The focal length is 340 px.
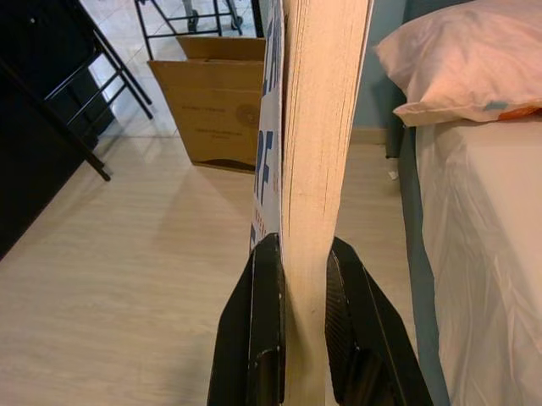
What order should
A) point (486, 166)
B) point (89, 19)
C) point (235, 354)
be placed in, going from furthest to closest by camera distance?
point (89, 19) > point (486, 166) > point (235, 354)

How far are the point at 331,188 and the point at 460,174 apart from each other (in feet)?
1.888

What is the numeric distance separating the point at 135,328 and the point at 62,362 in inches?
7.33

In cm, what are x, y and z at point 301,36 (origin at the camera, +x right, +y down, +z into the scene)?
(0.7, -3.4, 7.2)

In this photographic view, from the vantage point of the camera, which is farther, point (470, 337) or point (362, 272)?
point (470, 337)

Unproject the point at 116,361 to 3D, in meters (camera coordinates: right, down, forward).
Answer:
(-0.375, 0.394, 0.846)

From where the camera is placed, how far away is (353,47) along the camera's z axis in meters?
0.074

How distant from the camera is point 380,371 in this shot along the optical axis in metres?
0.065

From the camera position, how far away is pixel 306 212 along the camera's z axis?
79 mm

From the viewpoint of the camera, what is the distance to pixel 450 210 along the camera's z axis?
0.576 metres

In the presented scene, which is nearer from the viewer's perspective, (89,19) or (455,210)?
(455,210)

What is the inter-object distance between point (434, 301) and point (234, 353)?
718 mm

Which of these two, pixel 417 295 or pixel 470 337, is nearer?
pixel 470 337

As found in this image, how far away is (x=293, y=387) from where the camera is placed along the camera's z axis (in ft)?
0.303

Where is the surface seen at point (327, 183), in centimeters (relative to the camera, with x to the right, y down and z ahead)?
(1.3, -0.4, 7.8)

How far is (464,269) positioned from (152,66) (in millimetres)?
910

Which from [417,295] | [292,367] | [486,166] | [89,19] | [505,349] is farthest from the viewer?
[89,19]

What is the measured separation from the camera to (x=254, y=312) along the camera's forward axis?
70 mm

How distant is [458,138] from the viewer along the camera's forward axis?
0.611 metres

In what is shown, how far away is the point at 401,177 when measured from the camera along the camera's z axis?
106.9 centimetres

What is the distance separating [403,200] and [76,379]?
38.76 inches

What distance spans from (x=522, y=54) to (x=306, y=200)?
0.671 metres

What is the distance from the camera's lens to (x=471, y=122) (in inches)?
24.62
